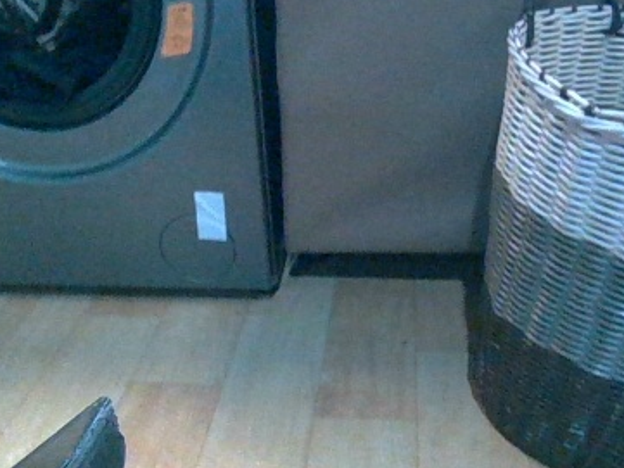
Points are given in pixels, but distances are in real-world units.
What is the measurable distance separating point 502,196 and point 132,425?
1.691 feet

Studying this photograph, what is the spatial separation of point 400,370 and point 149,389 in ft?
1.075

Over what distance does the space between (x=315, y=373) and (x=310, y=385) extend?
23 millimetres

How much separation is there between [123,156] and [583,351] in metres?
0.657

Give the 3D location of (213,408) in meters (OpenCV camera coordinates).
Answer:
(-0.123, 0.219, 0.859)

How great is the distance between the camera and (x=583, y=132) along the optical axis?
0.581m

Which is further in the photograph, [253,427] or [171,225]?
[171,225]

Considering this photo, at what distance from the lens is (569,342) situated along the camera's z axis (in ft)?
2.248

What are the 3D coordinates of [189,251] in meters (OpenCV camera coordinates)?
(-0.187, 0.027, 1.061)

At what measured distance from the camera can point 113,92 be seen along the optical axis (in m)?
0.931

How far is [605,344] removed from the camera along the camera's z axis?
25.81 inches

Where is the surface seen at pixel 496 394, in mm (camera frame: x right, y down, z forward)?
(220, 192, 808)

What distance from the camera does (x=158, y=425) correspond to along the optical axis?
2.745ft

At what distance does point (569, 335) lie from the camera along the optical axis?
26.80 inches

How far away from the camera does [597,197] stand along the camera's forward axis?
0.595 meters

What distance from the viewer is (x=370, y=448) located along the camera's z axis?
79.2 centimetres

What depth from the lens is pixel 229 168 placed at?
0.976 metres

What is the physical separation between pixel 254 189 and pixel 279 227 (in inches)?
5.04

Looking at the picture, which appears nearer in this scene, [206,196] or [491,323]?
[491,323]

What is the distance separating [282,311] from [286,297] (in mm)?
36
